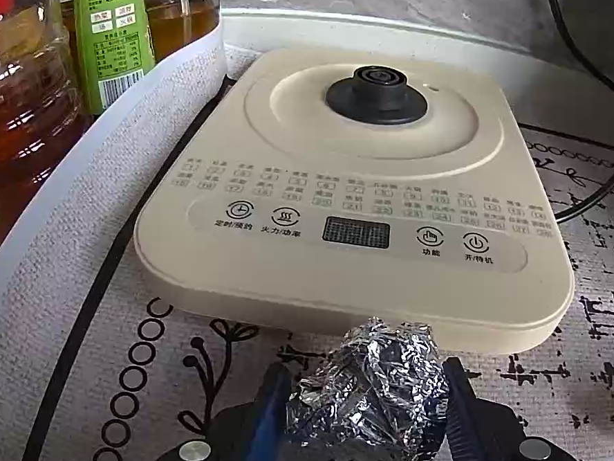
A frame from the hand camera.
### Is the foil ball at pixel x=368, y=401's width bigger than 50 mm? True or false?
False.

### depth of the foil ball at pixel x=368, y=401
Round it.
Looks like 0.10 m.

